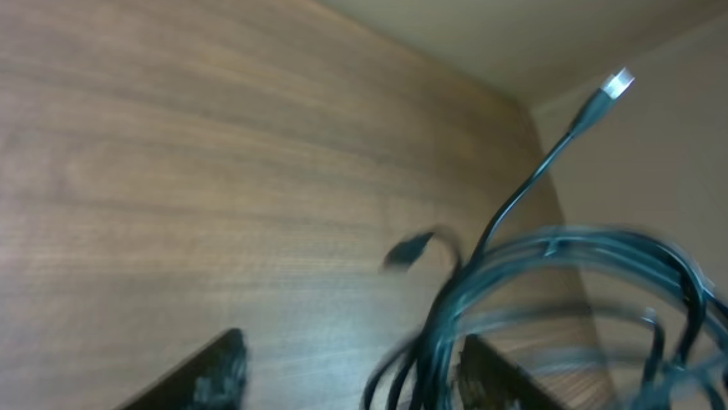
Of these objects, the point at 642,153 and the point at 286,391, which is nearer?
the point at 286,391

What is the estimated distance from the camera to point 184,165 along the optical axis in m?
0.361

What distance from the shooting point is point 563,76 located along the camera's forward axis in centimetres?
87.3

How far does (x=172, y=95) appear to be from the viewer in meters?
0.375

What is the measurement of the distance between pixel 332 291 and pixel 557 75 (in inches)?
28.63

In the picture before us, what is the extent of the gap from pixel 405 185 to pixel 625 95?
0.604 m

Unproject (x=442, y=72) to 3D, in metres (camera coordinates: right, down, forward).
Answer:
(0.145, -0.243, 0.745)

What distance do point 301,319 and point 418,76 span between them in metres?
0.467

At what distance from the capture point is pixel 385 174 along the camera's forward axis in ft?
1.785

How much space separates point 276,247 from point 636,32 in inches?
31.38

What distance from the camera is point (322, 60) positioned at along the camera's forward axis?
1.750 feet

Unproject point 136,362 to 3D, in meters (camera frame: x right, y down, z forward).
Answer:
(-0.166, 0.115, 0.288)

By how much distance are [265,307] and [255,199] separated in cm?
10.6

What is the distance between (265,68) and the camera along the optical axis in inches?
18.19

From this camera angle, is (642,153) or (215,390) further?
(642,153)

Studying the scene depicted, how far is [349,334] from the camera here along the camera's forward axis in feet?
1.383

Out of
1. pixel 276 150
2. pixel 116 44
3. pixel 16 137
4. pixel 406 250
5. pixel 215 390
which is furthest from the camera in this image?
pixel 406 250

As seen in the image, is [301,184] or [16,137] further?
[301,184]

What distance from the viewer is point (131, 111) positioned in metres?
0.345

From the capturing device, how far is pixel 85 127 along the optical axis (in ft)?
1.039

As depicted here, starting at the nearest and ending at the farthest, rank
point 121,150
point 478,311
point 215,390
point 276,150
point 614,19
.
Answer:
point 215,390
point 121,150
point 276,150
point 478,311
point 614,19

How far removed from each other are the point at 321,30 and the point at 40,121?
36.0 centimetres

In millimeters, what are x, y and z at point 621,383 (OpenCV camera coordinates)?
(517, 357, 802)
